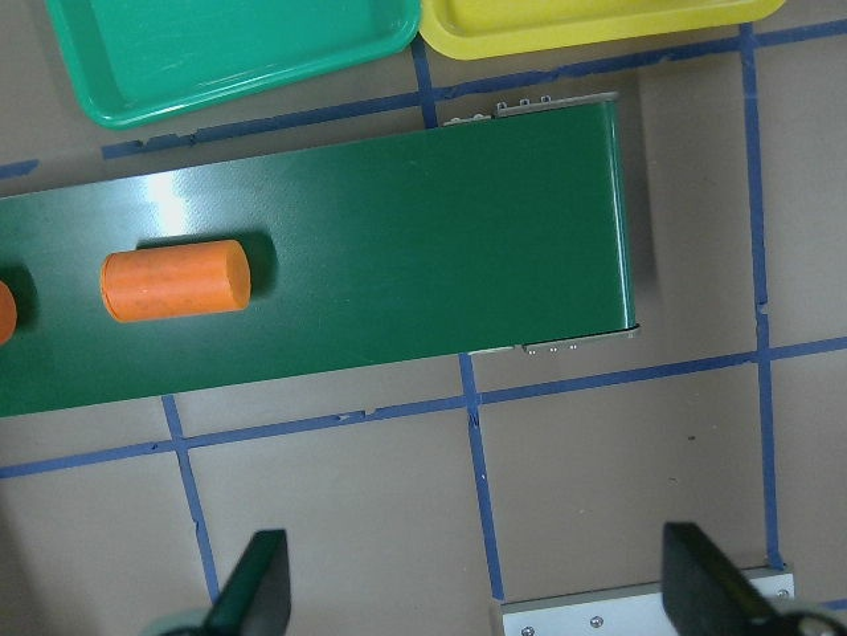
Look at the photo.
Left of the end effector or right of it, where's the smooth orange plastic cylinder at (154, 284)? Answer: left
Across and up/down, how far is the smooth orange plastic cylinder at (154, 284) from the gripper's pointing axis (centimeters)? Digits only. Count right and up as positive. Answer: (-18.2, 5.4)
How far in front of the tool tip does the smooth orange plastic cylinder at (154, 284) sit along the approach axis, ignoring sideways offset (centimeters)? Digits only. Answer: 22.9
